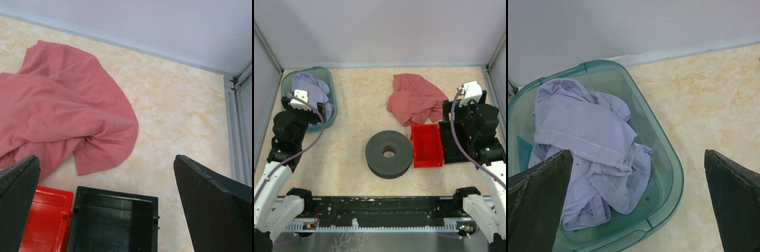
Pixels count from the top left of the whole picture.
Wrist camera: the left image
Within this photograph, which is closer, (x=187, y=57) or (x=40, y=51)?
(x=40, y=51)

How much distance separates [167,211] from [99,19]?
0.483 meters

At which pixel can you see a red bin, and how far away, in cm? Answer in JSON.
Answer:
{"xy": [46, 220], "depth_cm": 35.6}

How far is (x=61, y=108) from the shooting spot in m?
0.407

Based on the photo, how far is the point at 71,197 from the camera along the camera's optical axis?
12.24 inches

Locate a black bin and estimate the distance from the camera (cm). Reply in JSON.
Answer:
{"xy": [112, 220], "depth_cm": 38.2}

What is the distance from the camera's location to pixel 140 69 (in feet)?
1.881

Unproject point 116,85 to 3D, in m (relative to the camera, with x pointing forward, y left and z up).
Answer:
(0.525, 0.023, 0.094)

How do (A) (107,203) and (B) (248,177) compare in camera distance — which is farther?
(B) (248,177)

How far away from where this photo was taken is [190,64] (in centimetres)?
64.9

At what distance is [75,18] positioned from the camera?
1.922ft

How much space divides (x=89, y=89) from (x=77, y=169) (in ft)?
0.600

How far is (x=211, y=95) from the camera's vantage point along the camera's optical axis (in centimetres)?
57.9

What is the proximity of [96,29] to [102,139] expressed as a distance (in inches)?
13.33

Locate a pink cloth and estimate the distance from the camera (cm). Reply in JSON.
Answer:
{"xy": [54, 110], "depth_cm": 39.8}

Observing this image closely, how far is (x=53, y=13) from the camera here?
58.3 centimetres

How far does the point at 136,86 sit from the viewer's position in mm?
541

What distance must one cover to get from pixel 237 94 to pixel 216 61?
107 mm

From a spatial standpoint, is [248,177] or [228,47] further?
[228,47]

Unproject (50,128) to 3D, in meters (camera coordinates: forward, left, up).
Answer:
(0.380, 0.129, -0.005)
